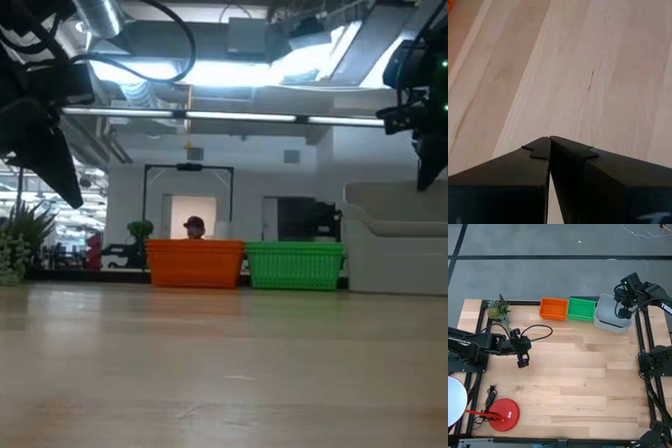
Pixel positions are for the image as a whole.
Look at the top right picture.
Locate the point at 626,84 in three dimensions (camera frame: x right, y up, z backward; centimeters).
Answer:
(6.6, 2.7, -21.5)

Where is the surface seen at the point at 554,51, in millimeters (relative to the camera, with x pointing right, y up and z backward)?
(-8, 70, -235)

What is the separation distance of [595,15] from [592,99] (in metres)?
0.105

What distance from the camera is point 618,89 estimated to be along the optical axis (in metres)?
0.214

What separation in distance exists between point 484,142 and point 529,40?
13.2cm

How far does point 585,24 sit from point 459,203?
0.797ft

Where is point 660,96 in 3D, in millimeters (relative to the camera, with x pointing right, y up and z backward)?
(94, 14, -208)

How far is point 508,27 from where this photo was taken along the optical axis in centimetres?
25.2

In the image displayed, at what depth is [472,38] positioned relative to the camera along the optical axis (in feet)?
0.829

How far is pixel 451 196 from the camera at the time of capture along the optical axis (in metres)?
0.036

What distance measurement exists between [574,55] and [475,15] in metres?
0.154

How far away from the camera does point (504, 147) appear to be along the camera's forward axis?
205mm

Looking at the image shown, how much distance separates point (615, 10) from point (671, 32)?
0.063 m

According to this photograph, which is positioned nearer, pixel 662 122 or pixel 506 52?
pixel 662 122

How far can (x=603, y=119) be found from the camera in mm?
206

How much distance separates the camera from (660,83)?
21.2 centimetres

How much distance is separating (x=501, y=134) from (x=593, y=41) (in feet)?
0.478

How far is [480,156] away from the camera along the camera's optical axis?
0.204m

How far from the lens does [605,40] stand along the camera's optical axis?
23.3 cm

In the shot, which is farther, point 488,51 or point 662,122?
point 488,51
